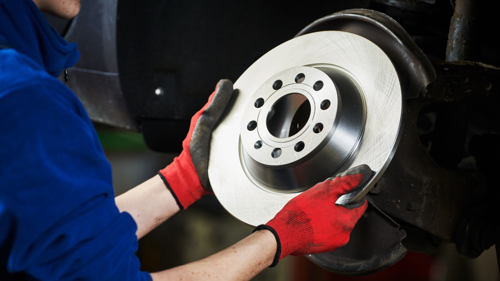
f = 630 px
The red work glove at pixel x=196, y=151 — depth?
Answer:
~36.6 inches.
